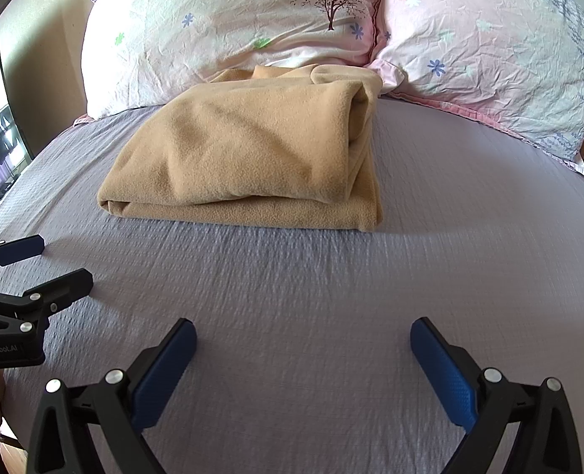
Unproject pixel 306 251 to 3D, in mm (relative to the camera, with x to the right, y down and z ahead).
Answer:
(8, 9, 148)

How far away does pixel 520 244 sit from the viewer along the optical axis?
0.486 feet

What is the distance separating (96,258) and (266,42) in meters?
0.322

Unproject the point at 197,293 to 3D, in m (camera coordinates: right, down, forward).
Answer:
(-0.051, 0.030, 0.130)

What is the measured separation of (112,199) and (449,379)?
0.748 ft

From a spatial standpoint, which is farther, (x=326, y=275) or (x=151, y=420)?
(x=326, y=275)

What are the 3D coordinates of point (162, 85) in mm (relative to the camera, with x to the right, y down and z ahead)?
(-202, -236, 309)

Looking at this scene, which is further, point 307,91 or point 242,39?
point 242,39

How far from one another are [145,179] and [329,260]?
5.13 inches

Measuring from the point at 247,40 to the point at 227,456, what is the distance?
1.343 ft

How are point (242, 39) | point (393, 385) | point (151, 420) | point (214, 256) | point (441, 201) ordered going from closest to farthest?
point (151, 420), point (393, 385), point (214, 256), point (441, 201), point (242, 39)

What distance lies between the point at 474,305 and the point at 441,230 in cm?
6.0

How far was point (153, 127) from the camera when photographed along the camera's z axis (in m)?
0.173

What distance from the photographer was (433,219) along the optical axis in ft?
0.541

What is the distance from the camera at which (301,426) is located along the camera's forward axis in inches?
3.37

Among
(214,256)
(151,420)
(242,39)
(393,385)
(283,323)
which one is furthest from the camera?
(242,39)

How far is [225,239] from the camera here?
0.511 feet

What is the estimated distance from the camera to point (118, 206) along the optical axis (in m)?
0.167

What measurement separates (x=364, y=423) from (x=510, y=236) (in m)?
0.183

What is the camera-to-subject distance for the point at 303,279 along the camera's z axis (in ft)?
0.444

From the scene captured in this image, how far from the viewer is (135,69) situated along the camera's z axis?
283mm

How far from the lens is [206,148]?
5.59 inches

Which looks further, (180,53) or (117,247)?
(180,53)
